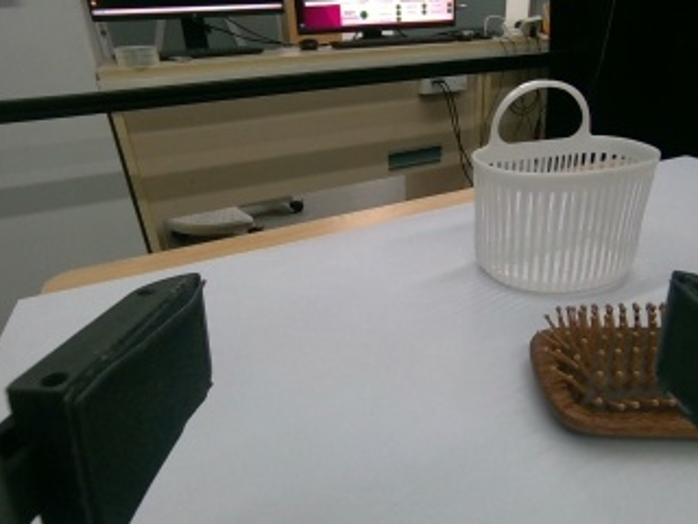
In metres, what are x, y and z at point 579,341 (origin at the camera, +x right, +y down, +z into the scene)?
(0.129, 0.045, 0.256)

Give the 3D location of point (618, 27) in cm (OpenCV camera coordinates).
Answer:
(77.8, -67.8, 130.4)

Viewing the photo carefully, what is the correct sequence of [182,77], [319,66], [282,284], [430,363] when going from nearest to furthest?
[430,363], [282,284], [182,77], [319,66]

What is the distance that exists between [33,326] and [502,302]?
1.114 ft

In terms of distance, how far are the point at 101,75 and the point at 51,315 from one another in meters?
1.062

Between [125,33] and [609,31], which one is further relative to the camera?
[125,33]

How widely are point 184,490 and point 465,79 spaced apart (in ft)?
5.235

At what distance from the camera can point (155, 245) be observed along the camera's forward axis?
1.444m

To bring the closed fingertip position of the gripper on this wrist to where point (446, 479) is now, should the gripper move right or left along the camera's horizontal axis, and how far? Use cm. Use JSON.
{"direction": "right", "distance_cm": 2.5}

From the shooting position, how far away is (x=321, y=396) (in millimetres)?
263

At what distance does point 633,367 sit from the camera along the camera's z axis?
23.5cm

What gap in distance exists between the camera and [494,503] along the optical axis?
193mm

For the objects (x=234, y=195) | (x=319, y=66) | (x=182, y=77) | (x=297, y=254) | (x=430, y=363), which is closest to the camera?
(x=430, y=363)

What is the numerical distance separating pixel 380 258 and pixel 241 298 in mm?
124

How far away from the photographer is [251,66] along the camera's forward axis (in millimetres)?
1316

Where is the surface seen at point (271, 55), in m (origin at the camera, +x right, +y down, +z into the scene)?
(-0.229, -0.615, 1.420)

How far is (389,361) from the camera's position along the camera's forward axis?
0.938 feet

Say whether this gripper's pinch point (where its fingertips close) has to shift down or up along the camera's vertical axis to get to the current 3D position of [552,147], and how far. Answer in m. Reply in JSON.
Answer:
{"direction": "up", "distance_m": 0.104}

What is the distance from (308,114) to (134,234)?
62.1 cm

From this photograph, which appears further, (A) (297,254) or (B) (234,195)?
(B) (234,195)

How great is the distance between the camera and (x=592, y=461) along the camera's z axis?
0.206m

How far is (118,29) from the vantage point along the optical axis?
1802 mm

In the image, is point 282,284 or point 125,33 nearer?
point 282,284

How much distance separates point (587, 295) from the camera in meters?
0.333

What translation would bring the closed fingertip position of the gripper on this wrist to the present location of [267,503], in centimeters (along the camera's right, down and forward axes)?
(-5.3, 9.7, 9.3)

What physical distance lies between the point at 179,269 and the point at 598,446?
1.172 ft

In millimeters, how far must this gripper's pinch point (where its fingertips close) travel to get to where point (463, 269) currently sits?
287
